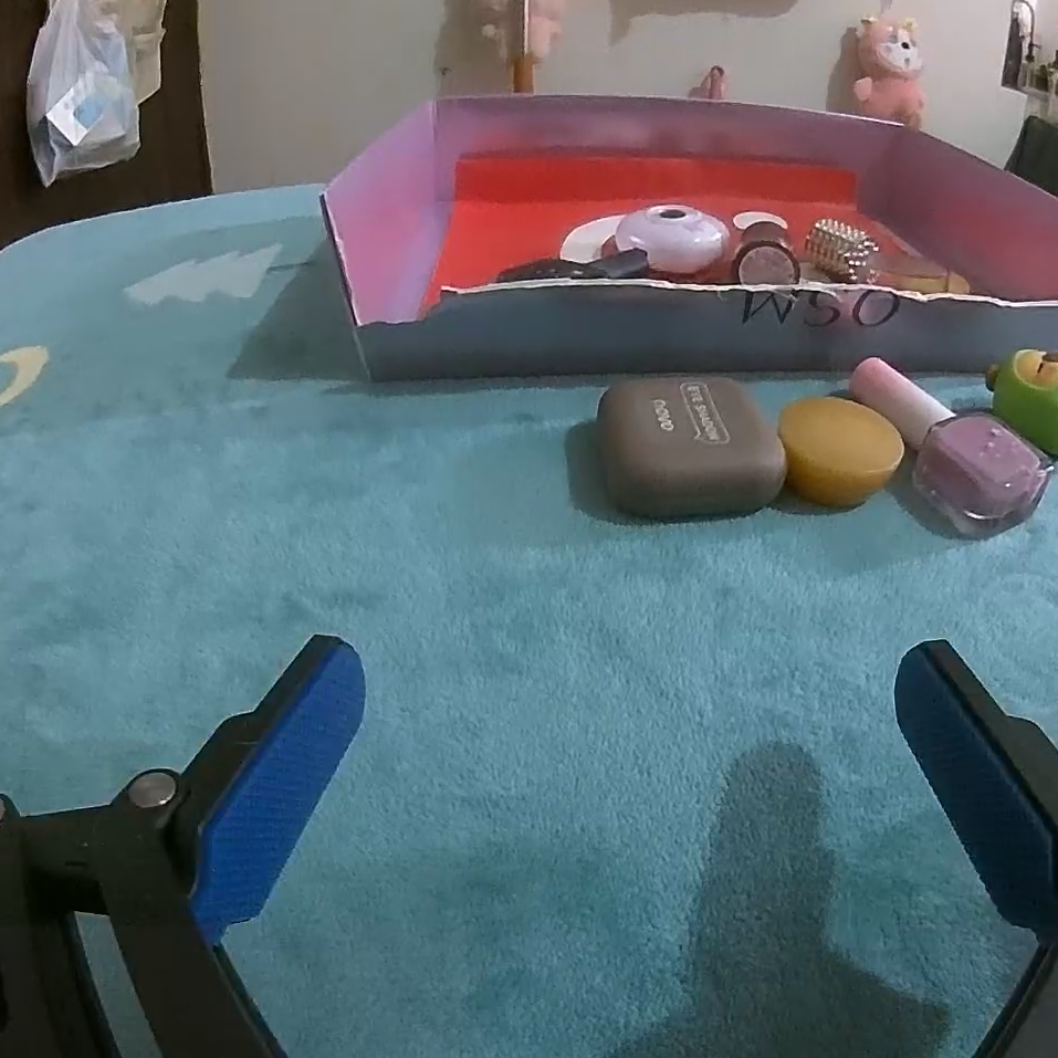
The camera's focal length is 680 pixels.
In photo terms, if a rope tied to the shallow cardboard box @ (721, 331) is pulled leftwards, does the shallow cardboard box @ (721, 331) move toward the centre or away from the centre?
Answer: toward the centre
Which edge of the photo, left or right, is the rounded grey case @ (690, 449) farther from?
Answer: left
